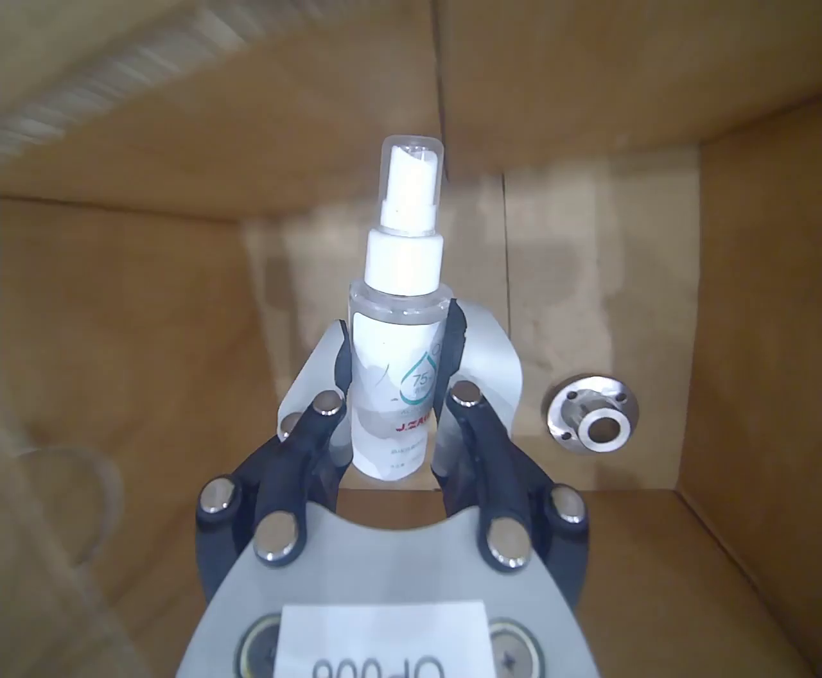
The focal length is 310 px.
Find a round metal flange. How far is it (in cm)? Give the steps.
Position in the image: (592, 415)
Endpoints: (544, 414), (638, 414)
Apparent size = 638 - 544 = 94 px
True size ≈ 5.8 cm
Distance = focal length × true size / apparent size = 310 × 5.8 / 94 = 19.1 cm
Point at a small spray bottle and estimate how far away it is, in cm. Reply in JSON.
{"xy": [402, 255], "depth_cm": 10.2}
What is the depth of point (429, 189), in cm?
9.9
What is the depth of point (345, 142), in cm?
11.6
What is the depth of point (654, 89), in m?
0.10
